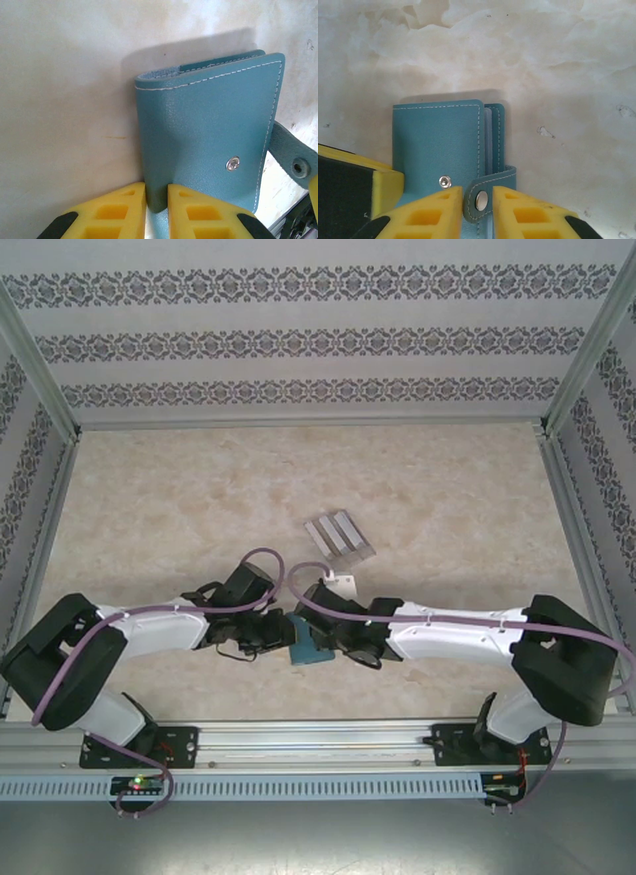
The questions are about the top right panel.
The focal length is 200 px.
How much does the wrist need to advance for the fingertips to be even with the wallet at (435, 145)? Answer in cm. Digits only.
3.7
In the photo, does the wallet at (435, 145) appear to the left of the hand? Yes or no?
Yes.
